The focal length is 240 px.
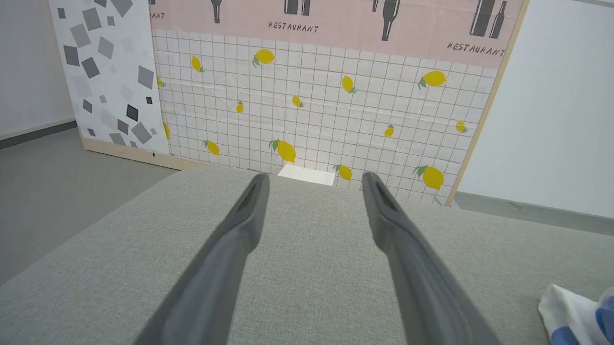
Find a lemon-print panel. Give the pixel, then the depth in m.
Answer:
[312, 96], 0.892 m

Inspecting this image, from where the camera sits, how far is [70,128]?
153.9 centimetres

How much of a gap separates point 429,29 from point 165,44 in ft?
3.177

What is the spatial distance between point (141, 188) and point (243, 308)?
102.2 centimetres

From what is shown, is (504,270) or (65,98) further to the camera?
(65,98)

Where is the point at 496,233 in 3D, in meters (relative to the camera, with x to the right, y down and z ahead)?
(0.310, 0.113, 0.370)

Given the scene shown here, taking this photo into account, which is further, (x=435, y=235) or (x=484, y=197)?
(x=484, y=197)

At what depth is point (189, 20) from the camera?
0.865 metres

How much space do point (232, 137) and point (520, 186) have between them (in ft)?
4.311

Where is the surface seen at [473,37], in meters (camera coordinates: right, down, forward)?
(0.525, -0.394, 0.715)

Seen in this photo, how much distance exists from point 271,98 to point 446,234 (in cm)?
76.1

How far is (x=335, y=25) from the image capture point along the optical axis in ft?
2.564

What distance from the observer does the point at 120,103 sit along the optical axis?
3.554 ft

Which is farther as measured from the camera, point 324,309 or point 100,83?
point 100,83

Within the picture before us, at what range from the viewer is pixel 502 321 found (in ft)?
0.752

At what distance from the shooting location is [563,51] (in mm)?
806

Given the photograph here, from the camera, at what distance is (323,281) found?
0.263 metres

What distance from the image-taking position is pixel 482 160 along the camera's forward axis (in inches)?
40.28
